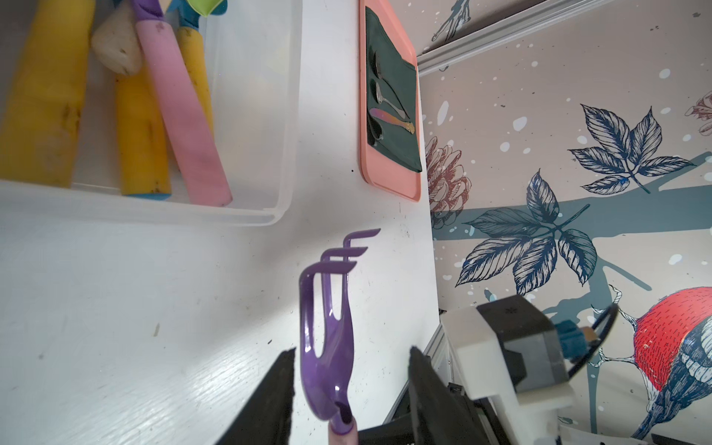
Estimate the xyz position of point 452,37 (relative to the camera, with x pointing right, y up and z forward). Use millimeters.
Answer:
(288, 479, 708)

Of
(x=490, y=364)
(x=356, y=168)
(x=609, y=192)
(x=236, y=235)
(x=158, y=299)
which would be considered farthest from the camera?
(x=609, y=192)

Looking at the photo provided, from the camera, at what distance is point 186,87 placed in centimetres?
14.6

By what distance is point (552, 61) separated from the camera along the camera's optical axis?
606 mm

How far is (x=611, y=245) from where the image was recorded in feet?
1.912

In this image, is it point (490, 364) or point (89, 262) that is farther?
point (89, 262)

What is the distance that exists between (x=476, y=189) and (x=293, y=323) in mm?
650

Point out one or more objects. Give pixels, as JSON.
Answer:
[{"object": "storage box", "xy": [154, 211]}]

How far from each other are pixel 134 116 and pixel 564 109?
31.92 inches

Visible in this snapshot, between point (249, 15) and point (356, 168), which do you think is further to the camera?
point (356, 168)

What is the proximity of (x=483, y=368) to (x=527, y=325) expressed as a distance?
27 mm

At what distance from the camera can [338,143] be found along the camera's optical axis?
369mm

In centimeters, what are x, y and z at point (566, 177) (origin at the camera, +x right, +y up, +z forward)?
(52.9, 9.2, 61.5)

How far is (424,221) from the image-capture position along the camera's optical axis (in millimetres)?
678

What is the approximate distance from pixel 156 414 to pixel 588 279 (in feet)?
2.760

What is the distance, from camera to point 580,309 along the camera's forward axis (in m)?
0.628

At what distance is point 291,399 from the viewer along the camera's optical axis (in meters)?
0.093

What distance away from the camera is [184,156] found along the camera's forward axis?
0.153 m
